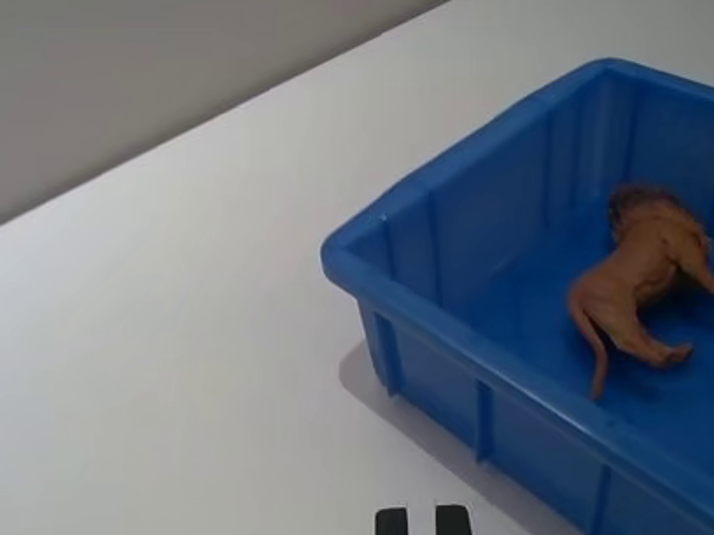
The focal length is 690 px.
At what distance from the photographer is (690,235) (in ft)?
0.889

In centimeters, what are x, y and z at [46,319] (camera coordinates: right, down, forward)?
(-15.5, 2.6, 34.8)

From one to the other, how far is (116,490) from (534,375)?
0.565ft

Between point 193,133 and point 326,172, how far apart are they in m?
0.112

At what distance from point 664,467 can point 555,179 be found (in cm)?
18.3

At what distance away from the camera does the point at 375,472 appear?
0.838ft

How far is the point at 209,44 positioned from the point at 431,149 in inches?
6.63

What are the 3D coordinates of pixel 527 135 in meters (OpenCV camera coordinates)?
(0.072, -0.055, 0.289)

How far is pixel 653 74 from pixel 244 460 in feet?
0.784

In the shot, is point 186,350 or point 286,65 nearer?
point 186,350

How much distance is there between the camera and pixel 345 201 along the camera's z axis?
385mm

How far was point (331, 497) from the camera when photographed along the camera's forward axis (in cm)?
25.1

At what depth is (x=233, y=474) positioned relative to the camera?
265mm

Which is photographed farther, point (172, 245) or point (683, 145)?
point (172, 245)

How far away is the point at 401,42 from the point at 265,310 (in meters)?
0.282

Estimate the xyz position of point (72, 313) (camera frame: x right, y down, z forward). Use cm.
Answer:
(-14.2, 2.3, 34.9)

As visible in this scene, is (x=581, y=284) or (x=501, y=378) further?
(x=581, y=284)

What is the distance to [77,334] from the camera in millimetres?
336

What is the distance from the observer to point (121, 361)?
1.048ft

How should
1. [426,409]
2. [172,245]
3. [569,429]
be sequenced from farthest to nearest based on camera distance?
[172,245]
[426,409]
[569,429]

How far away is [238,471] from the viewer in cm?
26.5

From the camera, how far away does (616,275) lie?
0.267m

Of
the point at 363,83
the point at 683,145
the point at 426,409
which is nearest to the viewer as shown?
the point at 426,409
